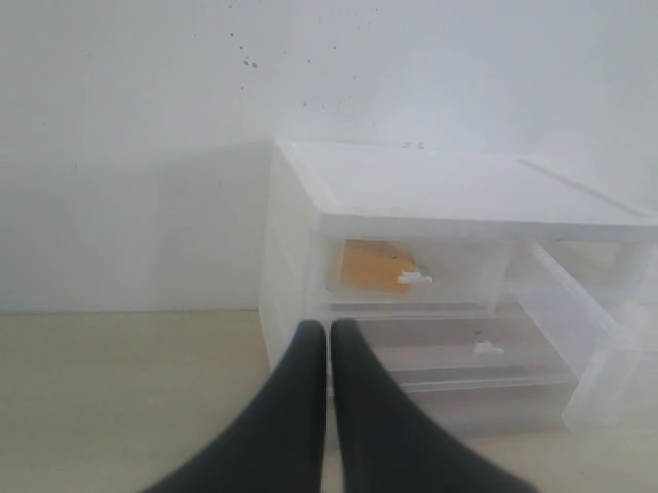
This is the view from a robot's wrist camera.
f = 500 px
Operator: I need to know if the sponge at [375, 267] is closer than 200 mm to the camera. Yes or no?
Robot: No.
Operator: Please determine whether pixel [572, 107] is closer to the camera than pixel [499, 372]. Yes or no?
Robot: No.
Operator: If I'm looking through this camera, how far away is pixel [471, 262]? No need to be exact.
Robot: Maybe 440 mm.
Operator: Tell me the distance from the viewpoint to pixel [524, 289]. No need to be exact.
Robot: I'd estimate 461 mm.
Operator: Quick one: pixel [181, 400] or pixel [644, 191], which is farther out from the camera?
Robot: Pixel [644, 191], it's more distant.
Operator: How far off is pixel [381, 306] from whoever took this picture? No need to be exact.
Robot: Maybe 424 mm.
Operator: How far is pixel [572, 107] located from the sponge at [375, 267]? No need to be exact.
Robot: Estimated: 388 mm.
